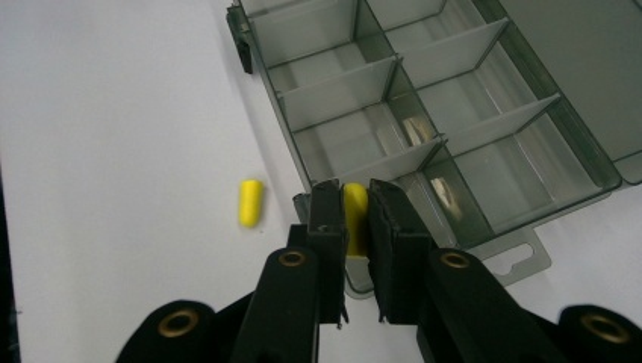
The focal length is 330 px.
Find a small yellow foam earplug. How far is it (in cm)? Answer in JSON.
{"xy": [250, 194], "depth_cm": 17.5}
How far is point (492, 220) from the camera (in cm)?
18.0
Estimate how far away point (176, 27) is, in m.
0.22
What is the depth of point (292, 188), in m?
0.19
